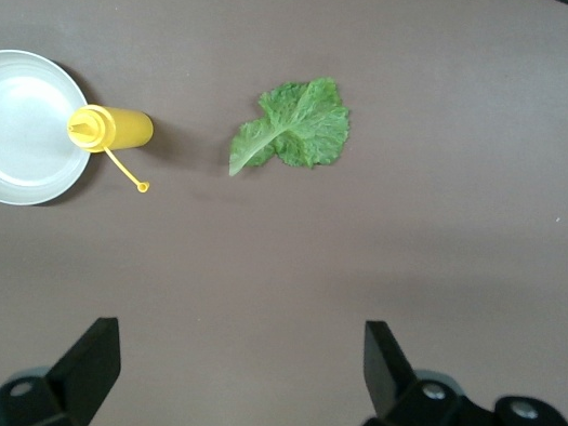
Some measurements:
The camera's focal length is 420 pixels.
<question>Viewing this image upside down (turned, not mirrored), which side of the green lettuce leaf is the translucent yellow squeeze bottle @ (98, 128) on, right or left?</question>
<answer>right</answer>
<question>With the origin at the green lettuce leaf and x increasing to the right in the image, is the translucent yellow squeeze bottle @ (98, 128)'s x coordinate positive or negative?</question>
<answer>negative</answer>
